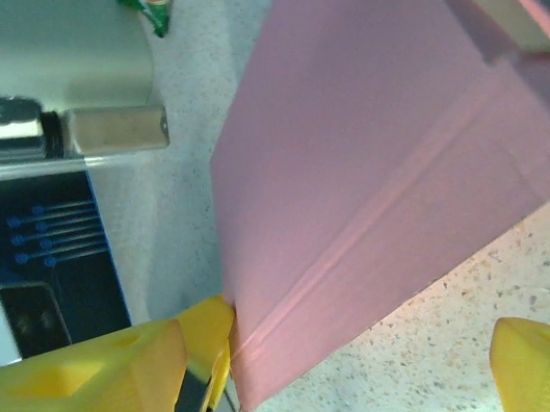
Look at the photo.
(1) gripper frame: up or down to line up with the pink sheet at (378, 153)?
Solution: up
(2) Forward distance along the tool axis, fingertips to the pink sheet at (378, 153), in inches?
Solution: 1.2
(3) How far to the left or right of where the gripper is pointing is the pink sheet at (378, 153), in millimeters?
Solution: right: 11
